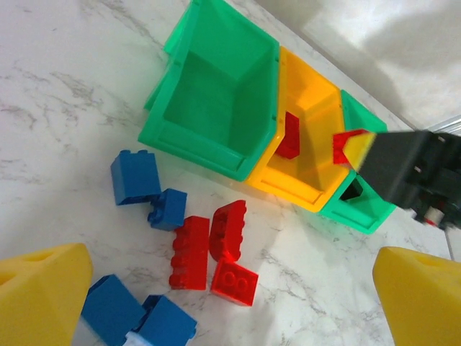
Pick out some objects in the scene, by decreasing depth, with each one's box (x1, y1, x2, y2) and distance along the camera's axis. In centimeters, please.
- green plastic bin: [320, 90, 395, 234]; 44.5 cm
- red toy block: [276, 112, 300, 159]; 38.6 cm
- yellow plastic bin: [246, 48, 349, 212]; 38.5 cm
- green plastic bin: [138, 0, 279, 181]; 36.2 cm
- red toy block: [210, 200, 246, 262]; 27.4 cm
- red toy block: [210, 258, 259, 306]; 27.0 cm
- blue toy block: [148, 189, 187, 231]; 24.6 cm
- red toy block: [169, 216, 210, 290]; 24.2 cm
- blue toy block: [111, 150, 161, 205]; 23.9 cm
- blue toy block: [137, 296, 197, 346]; 21.4 cm
- blue toy block: [81, 275, 146, 346]; 19.7 cm

